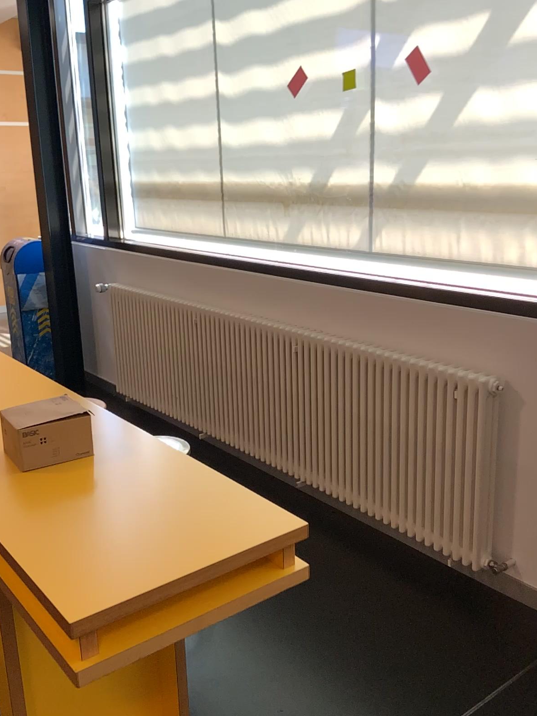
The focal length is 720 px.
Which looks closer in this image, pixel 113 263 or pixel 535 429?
pixel 535 429

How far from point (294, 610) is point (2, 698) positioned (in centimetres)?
119

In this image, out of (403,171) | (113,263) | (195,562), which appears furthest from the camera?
(113,263)

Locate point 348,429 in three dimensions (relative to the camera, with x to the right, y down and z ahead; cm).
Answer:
(35, 31, 314)

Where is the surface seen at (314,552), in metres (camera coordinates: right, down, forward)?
(0.19, 0.81, 3.05)

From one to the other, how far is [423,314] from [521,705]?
1378 mm

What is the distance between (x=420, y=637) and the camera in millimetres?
2492

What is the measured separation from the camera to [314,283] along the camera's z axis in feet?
10.9

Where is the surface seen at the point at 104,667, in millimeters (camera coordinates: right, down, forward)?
(-361, 680, 1603)

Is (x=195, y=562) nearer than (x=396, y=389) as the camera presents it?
Yes

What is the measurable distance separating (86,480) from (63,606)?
0.48m

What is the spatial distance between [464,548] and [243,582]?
161cm

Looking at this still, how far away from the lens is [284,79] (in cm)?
336

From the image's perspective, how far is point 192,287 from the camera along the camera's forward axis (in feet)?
13.5

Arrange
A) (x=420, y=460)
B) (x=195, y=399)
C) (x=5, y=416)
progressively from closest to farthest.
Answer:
(x=5, y=416) < (x=420, y=460) < (x=195, y=399)

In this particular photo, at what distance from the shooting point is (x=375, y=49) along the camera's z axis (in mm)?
2910

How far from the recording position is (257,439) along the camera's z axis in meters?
3.75

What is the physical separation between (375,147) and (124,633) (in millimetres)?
2394

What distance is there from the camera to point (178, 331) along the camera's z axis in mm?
4159

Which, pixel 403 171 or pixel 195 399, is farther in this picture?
pixel 195 399

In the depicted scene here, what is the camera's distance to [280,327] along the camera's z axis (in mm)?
3428

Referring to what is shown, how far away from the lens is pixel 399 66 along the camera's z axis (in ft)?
9.35

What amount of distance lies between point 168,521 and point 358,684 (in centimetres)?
116
